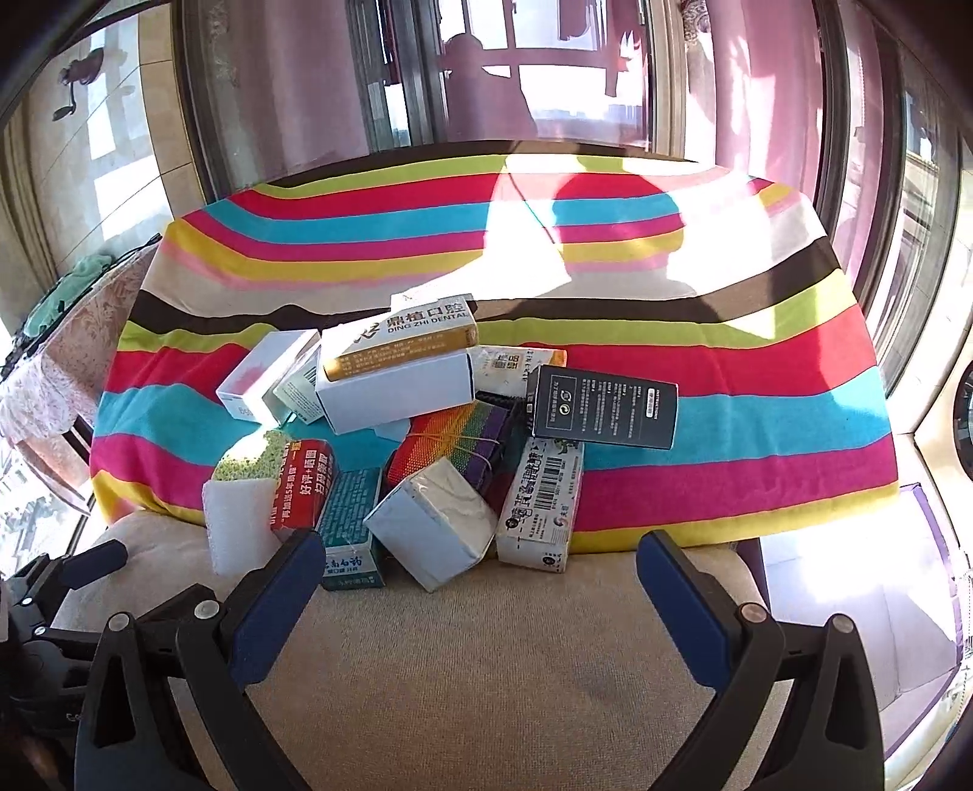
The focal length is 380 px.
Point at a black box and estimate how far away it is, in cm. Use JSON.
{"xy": [604, 408], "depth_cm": 18.9}
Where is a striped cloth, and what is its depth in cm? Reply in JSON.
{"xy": [761, 378], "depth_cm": 25.8}
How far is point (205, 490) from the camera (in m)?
0.152
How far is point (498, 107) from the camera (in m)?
0.543
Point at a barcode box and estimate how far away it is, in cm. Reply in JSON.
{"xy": [542, 505], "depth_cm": 17.2}
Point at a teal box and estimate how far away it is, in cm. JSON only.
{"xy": [349, 526], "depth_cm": 15.6}
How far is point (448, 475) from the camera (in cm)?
16.5
